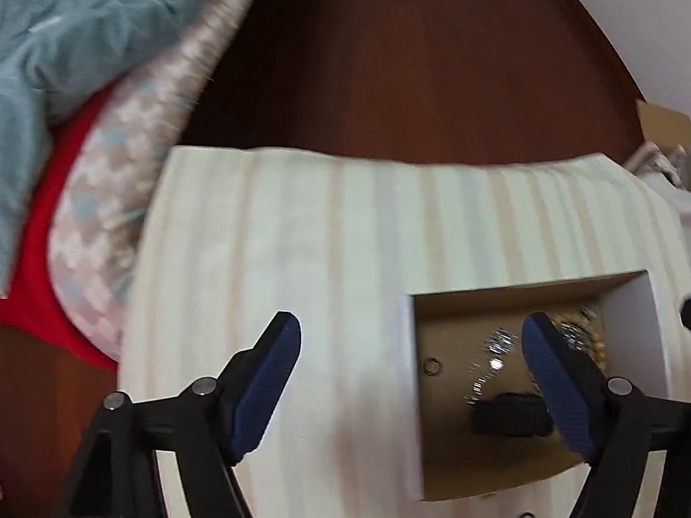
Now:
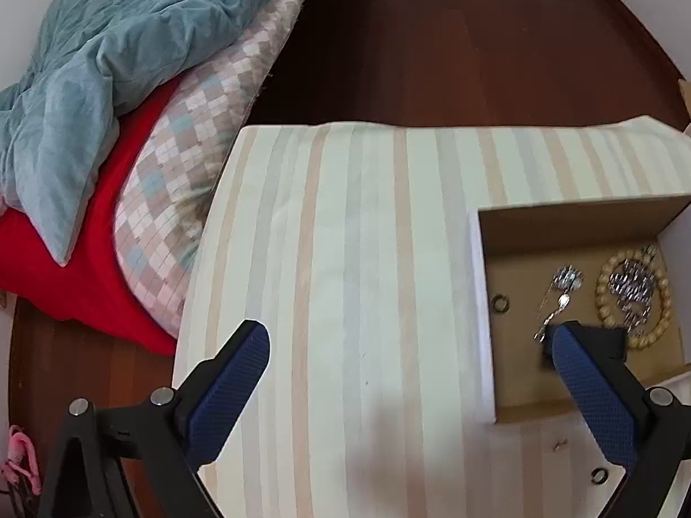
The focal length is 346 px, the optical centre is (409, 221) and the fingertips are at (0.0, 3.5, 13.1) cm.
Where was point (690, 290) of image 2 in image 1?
[626, 359]
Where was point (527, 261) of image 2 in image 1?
[460, 323]
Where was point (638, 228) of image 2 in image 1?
[580, 292]
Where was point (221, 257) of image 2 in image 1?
[153, 297]
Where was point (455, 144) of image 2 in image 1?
[394, 188]
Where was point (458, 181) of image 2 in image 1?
[394, 233]
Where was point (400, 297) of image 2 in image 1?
[331, 356]
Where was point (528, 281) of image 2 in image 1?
[461, 344]
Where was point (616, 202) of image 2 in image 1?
[558, 283]
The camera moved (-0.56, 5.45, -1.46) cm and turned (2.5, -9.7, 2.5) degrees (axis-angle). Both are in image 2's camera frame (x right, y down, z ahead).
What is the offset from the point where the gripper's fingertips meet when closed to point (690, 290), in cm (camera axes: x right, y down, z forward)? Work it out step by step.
Same point in image 1: (626, 359)
Lens distortion: too large to triangulate
Estimated depth ≈ 19.7 cm
Right of the camera ≈ 21.6 cm
Down from the camera ≈ 5.3 cm
From the fingertips = (right, down, depth) − fingertips = (21.6, 5.3, 19.7) − (0.0, 3.5, 13.1) = (21.6, 1.8, 6.6) cm
Would closing now pinch that exact spot? no
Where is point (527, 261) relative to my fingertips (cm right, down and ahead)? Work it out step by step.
Same point in image 1: (460, 323)
Lens distortion: small
Without the rotation = (460, 323) rotated by (-2.5, 9.7, -2.5) degrees = (528, 341)
Parallax in y = 341 − 261 = 80 px
Pixels from centre = 341 − 221 = 120 px
Depth = (focal length × move down − pixels from centre × move ahead) / parallax = (346 × 5.45 − 120 × (-1.46)) / 80 = (1885.7 − (-175.2)) / 80 = 2060.9 / 80 = 25.8 cm
Right of the camera ≈ 9.2 cm
Down from the camera ≈ 3.1 cm
From the fingertips = (right, down, depth) − fingertips = (9.2, 3.1, 25.8) − (0.0, 3.5, 13.1) = (9.2, -0.4, 12.7) cm
Would closing now pinch that exact spot? no
